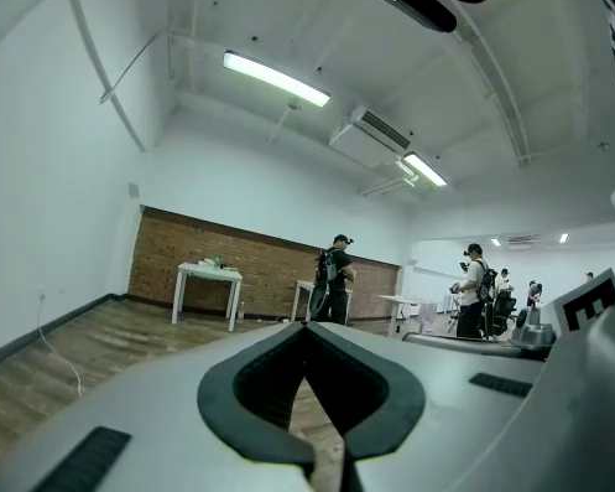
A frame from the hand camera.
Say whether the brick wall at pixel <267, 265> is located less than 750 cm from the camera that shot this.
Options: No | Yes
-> Yes
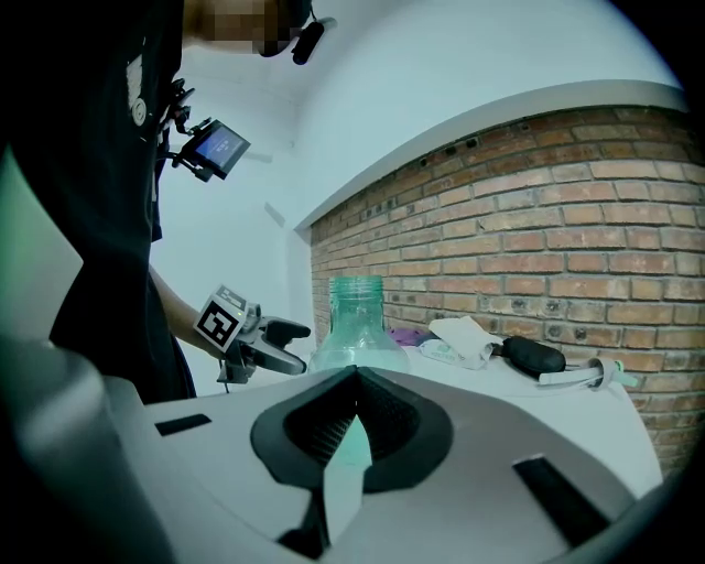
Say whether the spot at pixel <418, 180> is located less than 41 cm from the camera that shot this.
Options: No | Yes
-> No
